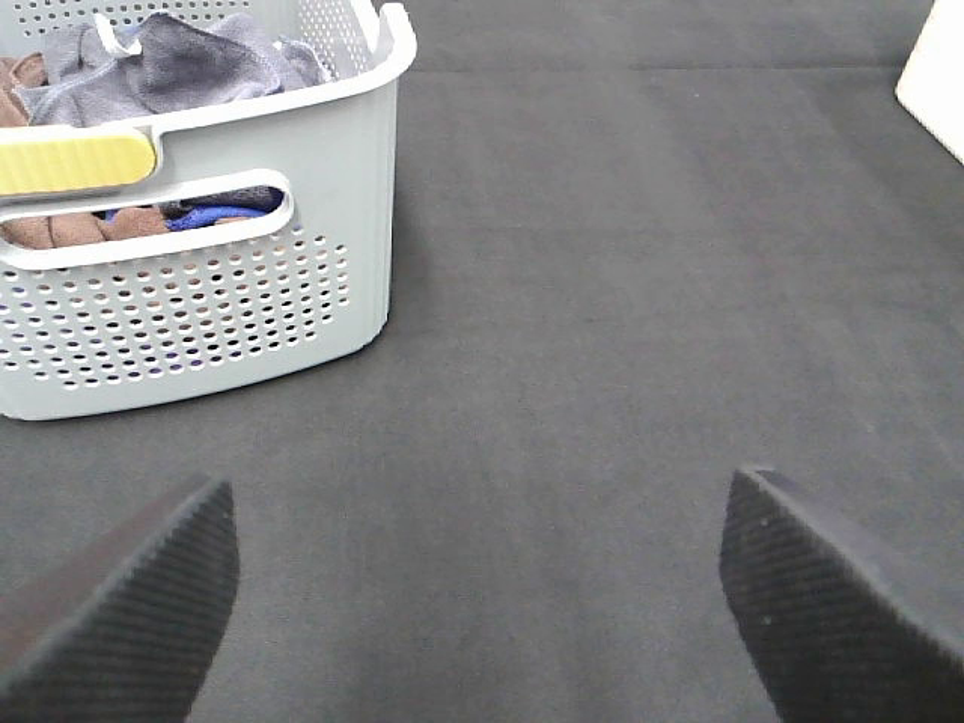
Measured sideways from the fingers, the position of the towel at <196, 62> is 0.172 m left.
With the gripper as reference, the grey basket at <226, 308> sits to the left.
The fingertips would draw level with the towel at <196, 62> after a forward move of 0.400 m.
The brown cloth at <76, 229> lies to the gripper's left.
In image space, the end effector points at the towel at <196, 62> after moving up.
